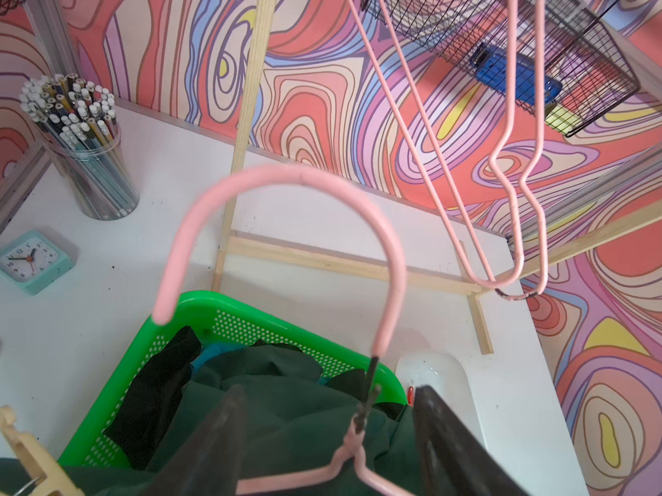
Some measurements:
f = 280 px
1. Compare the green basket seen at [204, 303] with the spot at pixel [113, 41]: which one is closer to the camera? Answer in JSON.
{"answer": "green basket seen at [204, 303]"}
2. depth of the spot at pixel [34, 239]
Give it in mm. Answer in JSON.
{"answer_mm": 374}
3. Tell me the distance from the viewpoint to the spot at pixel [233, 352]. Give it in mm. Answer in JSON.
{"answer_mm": 358}
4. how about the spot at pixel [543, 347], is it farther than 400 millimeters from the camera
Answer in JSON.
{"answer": true}
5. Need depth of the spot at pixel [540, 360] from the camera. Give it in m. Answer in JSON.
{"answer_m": 0.709}
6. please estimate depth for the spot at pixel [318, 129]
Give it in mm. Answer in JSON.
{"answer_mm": 627}
